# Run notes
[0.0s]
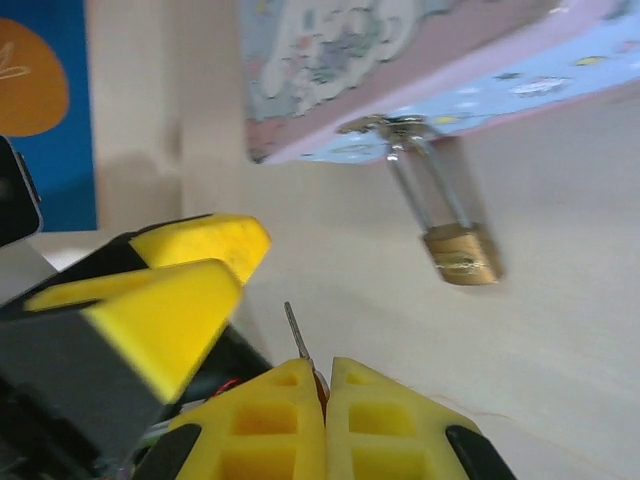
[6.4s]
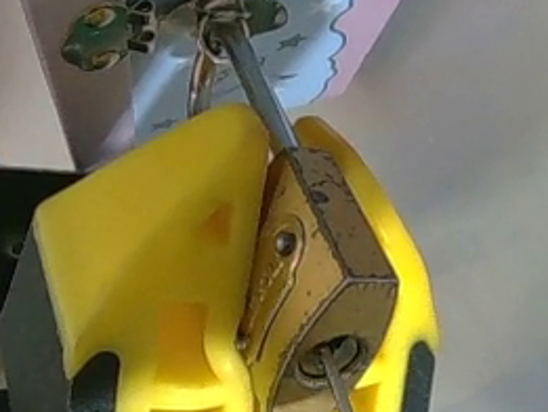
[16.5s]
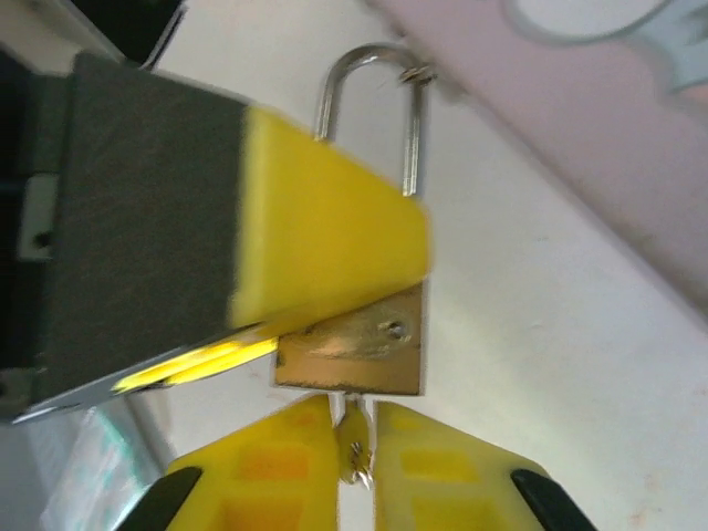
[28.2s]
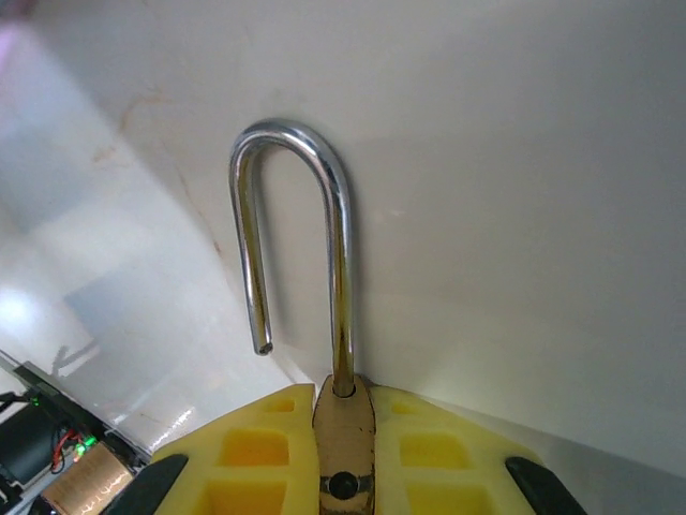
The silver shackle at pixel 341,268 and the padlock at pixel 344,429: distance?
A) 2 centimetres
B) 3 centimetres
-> B) 3 centimetres
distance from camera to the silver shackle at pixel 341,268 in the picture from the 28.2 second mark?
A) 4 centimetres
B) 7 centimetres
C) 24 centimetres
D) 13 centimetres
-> B) 7 centimetres
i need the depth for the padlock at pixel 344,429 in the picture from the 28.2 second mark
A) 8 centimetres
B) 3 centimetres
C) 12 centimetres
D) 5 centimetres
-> A) 8 centimetres
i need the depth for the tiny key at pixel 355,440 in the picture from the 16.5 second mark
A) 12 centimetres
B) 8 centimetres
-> B) 8 centimetres
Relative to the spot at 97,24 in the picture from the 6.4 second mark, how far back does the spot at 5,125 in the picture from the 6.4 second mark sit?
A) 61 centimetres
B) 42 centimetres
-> A) 61 centimetres
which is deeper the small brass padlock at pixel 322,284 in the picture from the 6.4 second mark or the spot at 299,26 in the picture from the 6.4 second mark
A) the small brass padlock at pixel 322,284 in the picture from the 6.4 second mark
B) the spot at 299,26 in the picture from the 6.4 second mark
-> B) the spot at 299,26 in the picture from the 6.4 second mark
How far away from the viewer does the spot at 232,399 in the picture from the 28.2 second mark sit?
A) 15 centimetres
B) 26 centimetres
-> A) 15 centimetres
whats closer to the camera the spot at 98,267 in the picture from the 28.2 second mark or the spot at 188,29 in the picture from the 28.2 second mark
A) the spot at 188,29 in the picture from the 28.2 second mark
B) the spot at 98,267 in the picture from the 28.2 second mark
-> A) the spot at 188,29 in the picture from the 28.2 second mark
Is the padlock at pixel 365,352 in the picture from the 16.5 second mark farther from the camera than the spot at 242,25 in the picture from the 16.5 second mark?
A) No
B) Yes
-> A) No
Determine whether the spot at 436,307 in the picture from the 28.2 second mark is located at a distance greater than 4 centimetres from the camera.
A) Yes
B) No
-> A) Yes
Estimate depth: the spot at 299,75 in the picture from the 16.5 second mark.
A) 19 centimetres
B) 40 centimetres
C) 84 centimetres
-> A) 19 centimetres
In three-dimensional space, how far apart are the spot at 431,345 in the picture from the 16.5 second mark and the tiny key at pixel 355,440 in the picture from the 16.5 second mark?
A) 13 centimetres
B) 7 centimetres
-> B) 7 centimetres
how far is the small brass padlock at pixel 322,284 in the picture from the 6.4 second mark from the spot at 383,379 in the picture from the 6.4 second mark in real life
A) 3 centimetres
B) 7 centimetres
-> A) 3 centimetres
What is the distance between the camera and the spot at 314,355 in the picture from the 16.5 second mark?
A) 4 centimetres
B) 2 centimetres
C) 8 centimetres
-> C) 8 centimetres
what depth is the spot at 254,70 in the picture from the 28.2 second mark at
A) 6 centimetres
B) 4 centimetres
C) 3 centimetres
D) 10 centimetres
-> A) 6 centimetres
